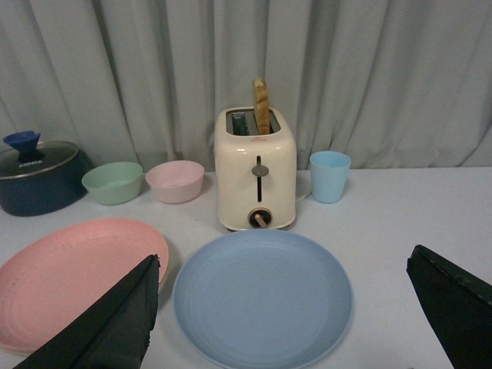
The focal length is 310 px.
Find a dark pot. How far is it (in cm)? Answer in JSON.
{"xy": [41, 176], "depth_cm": 54.8}
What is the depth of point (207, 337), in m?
0.347
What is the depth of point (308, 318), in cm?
36.7
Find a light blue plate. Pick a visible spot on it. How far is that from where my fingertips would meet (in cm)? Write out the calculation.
Where the fingertips would meet: pixel (270, 257), depth ~ 10.0 cm
Light blue plate: pixel (262, 296), depth ~ 39.7 cm
Ahead = object depth - fingertip depth = 39.7 - 10.0 = 29.7 cm
Right of the fingertips ~ 1.3 cm
Down from the fingertips ~ 11.8 cm
Straight-line distance = sqrt(ahead**2 + right**2 + down**2) = sqrt(29.7**2 + 1.3**2 + 11.8**2) = 32.0 cm
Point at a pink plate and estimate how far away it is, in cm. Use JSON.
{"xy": [62, 273], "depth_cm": 44.1}
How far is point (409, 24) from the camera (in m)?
0.538
